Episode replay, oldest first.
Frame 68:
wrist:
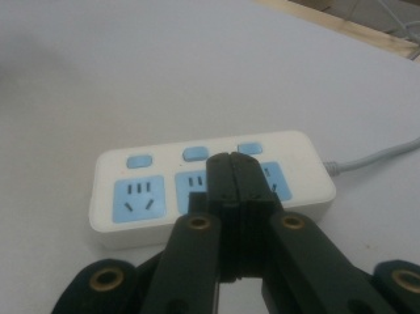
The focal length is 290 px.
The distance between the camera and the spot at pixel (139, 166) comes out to 8.1 in.
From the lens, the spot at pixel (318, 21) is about 18.6 in away.
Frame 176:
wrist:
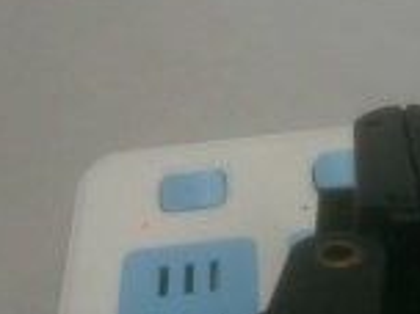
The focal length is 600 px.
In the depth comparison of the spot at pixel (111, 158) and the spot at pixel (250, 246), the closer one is the spot at pixel (250, 246).
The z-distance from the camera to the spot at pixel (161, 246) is 6.3 in.
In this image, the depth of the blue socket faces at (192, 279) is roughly 6.1 in.
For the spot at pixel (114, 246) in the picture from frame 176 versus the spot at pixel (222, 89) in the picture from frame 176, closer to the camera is the spot at pixel (114, 246) in the picture from frame 176.
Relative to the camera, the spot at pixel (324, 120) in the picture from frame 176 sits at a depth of 8.0 in.
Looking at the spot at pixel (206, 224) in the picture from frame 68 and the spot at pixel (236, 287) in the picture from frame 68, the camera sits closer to the spot at pixel (206, 224) in the picture from frame 68.
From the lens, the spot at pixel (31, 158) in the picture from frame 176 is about 8.7 in away.
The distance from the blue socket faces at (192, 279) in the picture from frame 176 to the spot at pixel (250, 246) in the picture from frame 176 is 0.6 in.
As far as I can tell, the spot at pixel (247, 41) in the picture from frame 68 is 15.2 in from the camera.
